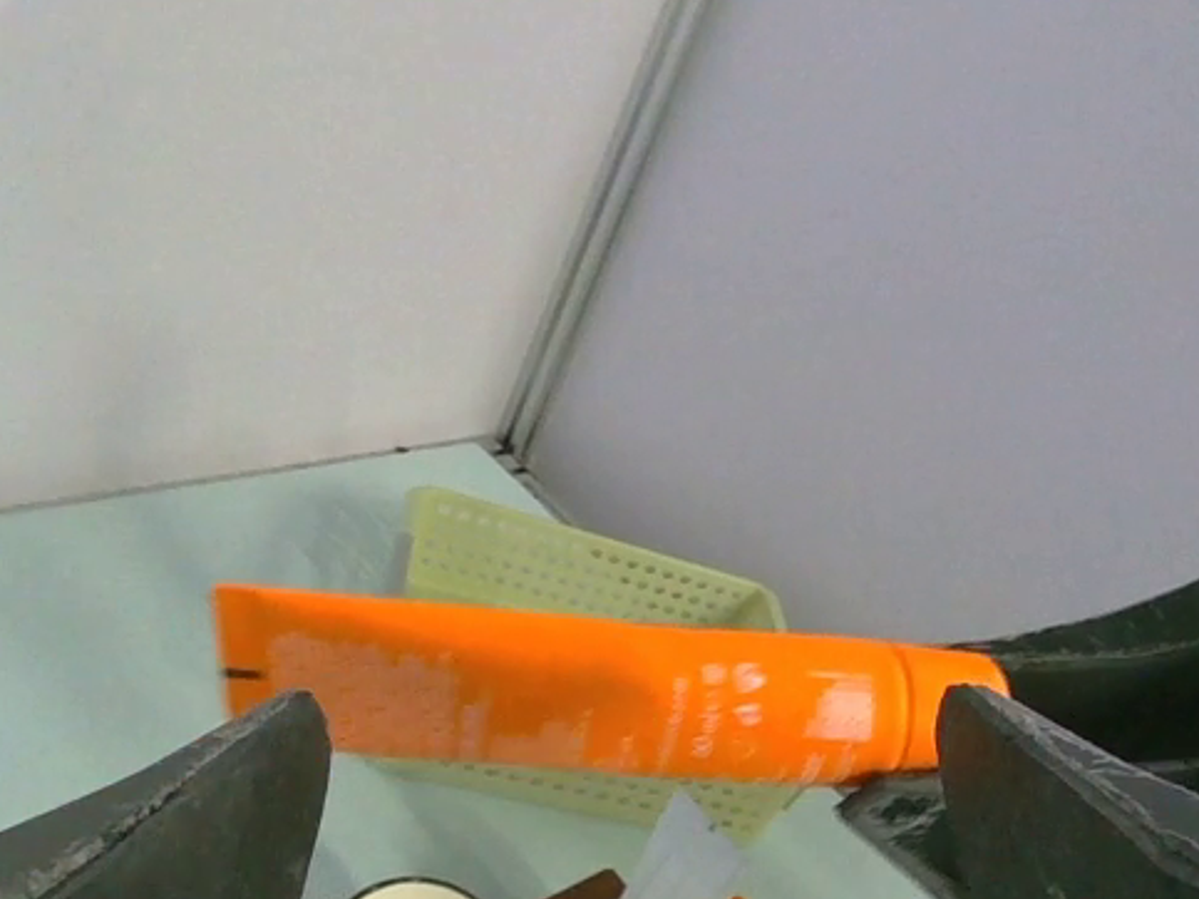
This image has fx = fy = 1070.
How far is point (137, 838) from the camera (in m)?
0.094
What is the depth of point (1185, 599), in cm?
24.9
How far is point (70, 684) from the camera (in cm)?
62.4
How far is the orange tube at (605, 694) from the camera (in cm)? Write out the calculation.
Actual size ≈ 2.7 cm
Endpoints: (600, 767), (612, 621)
Apparent size = sqrt((612 - 600)^2 + (767 - 621)^2) = 146 px
Distance from the camera = focal length * actual size / apparent size = 1070 * 2.7 / 146 = 19.8 cm
